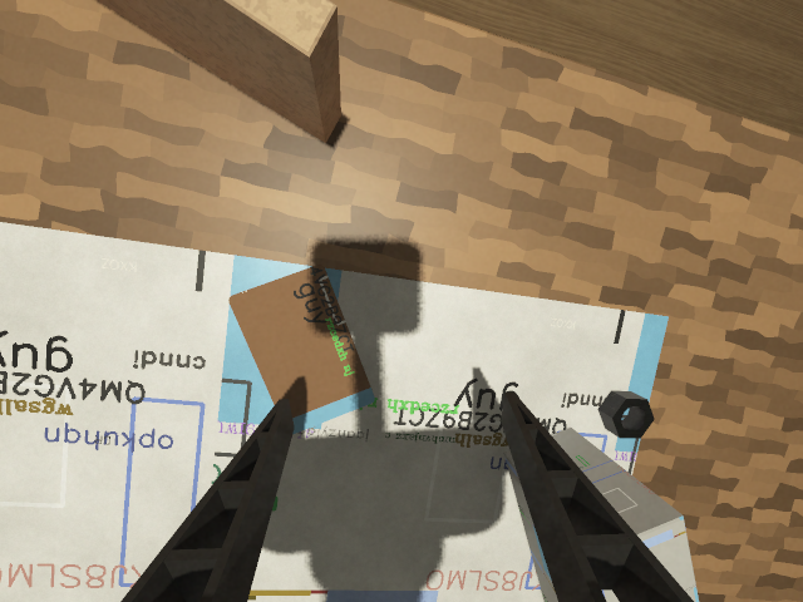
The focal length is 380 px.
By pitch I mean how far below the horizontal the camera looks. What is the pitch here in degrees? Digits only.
79
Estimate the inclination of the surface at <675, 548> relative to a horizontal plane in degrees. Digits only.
0
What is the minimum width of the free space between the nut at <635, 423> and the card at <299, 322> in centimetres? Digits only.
14.5
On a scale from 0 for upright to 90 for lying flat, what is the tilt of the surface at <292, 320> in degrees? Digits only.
90
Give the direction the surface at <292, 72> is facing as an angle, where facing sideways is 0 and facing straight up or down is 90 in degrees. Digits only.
0
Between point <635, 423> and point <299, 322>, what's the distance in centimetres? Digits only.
21.8
